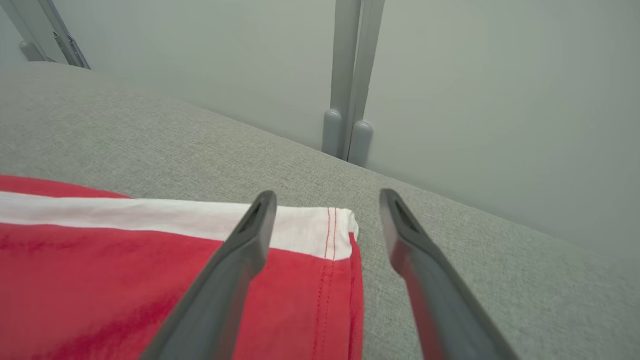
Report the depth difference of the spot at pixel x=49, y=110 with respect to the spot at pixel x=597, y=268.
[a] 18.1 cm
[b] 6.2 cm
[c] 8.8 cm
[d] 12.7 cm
[c]
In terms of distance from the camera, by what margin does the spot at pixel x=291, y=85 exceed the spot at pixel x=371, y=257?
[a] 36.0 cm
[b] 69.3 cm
[a]
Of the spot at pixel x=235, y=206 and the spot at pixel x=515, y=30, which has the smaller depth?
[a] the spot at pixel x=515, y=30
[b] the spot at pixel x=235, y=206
[b]
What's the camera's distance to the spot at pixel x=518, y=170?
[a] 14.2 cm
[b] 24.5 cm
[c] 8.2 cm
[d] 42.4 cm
[d]
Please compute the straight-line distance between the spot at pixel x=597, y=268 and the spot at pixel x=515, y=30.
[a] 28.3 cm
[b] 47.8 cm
[a]
